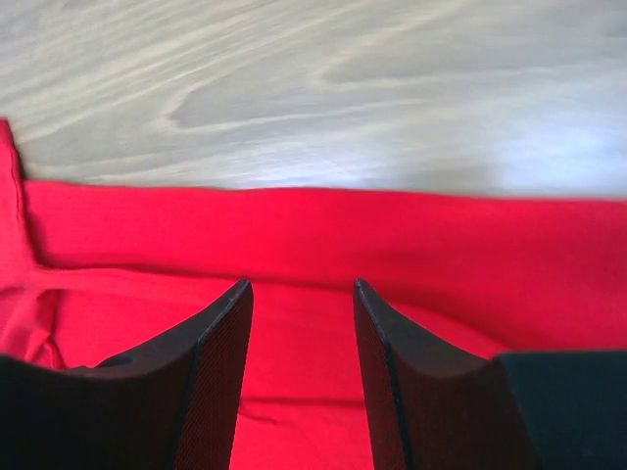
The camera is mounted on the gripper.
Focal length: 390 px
Point [331, 294] is farther from the camera than point [612, 444] by one hundred ninety-nine millimetres.
The Euclidean distance from point [205, 221] to point [612, 444] measures two hundred forty-three millimetres.
The straight-line distance between point [331, 294] and point [462, 354] is one hundred fifty-two millimetres.
Comparing point [205, 221] and point [462, 354], the smaller distance from the camera belongs to point [462, 354].
In camera coordinates, point [409, 210] has a depth of two hundred six millimetres.
